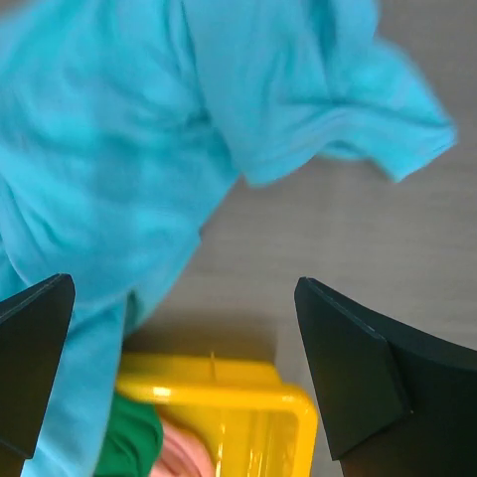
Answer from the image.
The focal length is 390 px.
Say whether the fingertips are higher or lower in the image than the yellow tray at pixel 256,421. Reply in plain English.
In the image, the fingertips appear higher than the yellow tray at pixel 256,421.
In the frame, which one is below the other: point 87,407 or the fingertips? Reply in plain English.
Point 87,407 appears below the fingertips in the frame.
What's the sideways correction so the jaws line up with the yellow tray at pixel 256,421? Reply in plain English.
The off-center distance of the yellow tray at pixel 256,421 from the gripper centerline is 5.5cm to the right.
